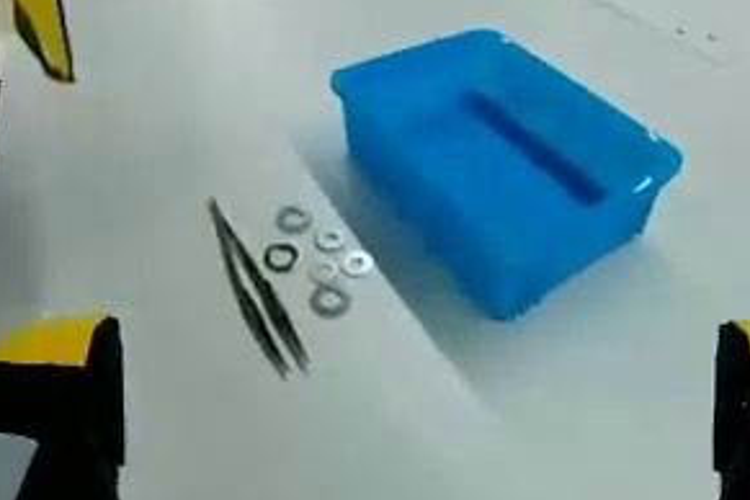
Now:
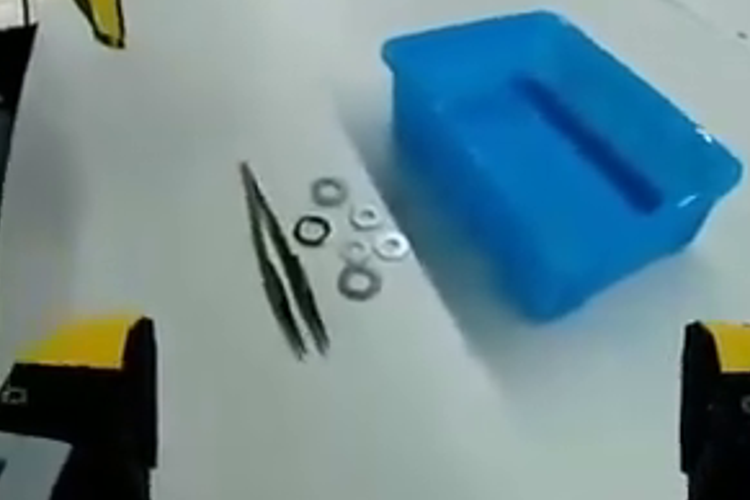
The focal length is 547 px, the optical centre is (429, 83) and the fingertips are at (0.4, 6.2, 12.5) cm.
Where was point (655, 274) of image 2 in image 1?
[608, 266]
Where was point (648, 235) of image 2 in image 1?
[598, 231]
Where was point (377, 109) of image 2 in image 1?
[332, 137]
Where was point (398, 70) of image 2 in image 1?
[347, 99]
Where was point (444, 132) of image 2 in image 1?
[397, 154]
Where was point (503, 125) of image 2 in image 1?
[454, 141]
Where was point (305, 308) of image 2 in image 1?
[282, 329]
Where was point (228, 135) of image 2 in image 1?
[191, 173]
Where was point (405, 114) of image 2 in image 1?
[359, 140]
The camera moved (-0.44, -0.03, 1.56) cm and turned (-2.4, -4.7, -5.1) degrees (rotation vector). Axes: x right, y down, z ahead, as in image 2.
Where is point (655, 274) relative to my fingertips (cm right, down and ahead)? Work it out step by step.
Same point in image 1: (608, 266)
Lens distortion: too large to triangulate
Depth: about 24.1 cm
Right of the camera: about 11.2 cm
Down from the camera: about 9.4 cm
Offset = (right, down, depth) - fingertips = (11.2, 9.4, 24.1) - (0.4, 6.2, 12.5) = (10.8, 3.2, 11.6) cm
Between the fingers? no
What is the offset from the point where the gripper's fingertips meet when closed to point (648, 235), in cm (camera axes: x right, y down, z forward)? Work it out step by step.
Same point in image 1: (598, 231)
Lens distortion: too large to triangulate
Depth: about 20.1 cm
Right of the camera: about 8.8 cm
Down from the camera: about 6.1 cm
Offset = (right, down, depth) - fingertips = (8.8, 6.1, 20.1) - (0.4, 6.2, 12.5) = (8.4, -0.1, 7.6) cm
Between the fingers? no
